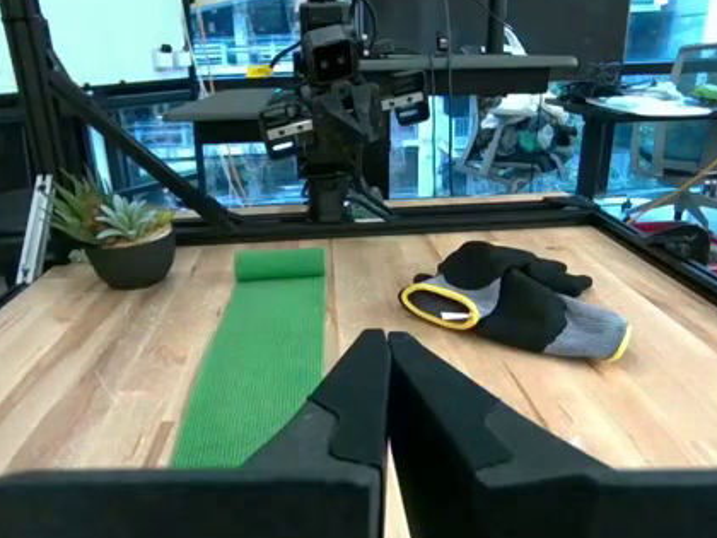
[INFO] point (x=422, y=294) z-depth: 0.529 meters.
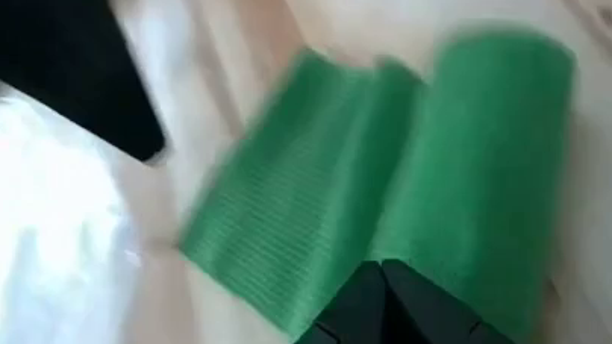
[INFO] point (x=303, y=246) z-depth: 0.167 meters.
